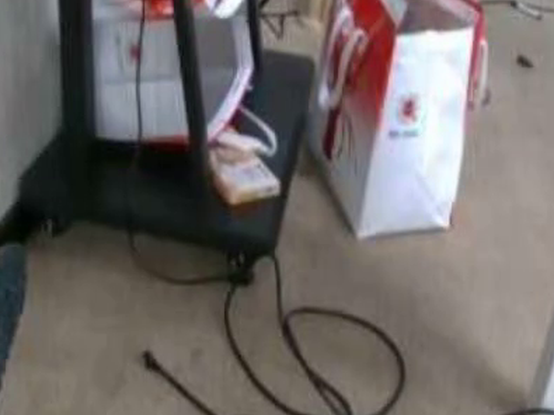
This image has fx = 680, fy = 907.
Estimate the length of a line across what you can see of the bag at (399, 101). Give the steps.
Actual span: about 27.3 cm
Opposite edges: (319, 82), (467, 117)
Span in the image = sqrt((467 - 319)^2 + (117 - 82)^2) = 152 px
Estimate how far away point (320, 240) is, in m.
1.214
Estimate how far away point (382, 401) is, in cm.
93.6
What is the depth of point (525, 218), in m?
1.345
